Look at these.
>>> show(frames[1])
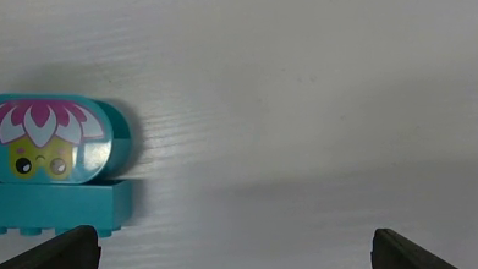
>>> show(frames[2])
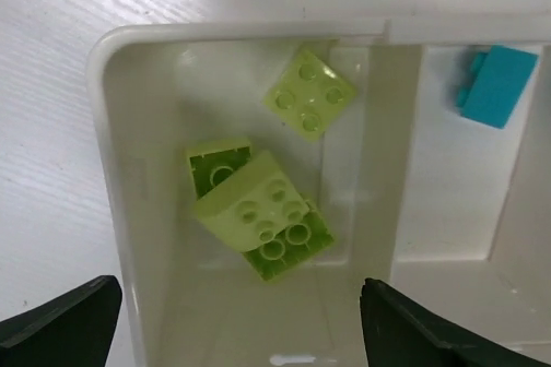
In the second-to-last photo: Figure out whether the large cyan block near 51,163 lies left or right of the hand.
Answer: Left.
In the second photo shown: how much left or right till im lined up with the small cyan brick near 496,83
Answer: Right by 11 centimeters.
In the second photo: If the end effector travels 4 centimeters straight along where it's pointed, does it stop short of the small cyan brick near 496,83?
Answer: Yes.
